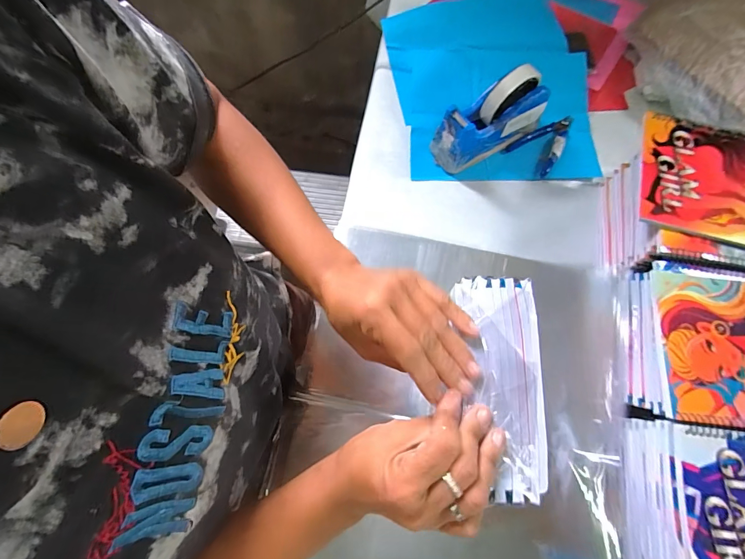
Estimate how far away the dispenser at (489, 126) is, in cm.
51.2
